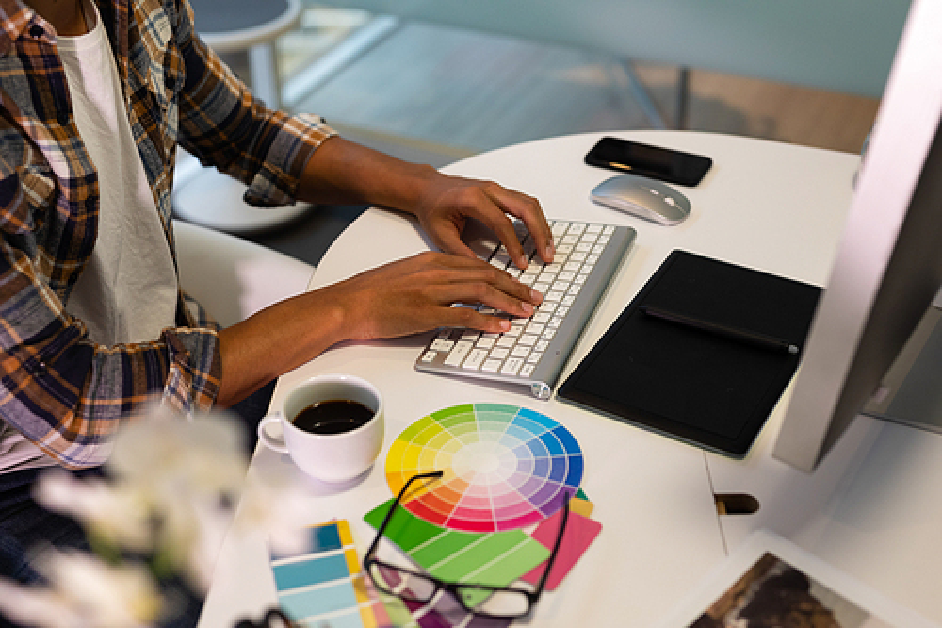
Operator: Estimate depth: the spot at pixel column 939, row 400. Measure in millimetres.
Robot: approximately 1093 millimetres
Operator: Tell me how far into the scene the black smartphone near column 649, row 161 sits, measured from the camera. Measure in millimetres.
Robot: approximately 1461 millimetres
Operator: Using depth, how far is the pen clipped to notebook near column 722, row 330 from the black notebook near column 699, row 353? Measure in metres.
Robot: approximately 0.033 metres
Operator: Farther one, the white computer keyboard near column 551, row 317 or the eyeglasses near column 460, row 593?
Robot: the white computer keyboard
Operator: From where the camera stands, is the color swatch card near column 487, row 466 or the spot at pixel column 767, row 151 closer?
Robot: the color swatch card near column 487, row 466
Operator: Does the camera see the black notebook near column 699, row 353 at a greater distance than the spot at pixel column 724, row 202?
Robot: no
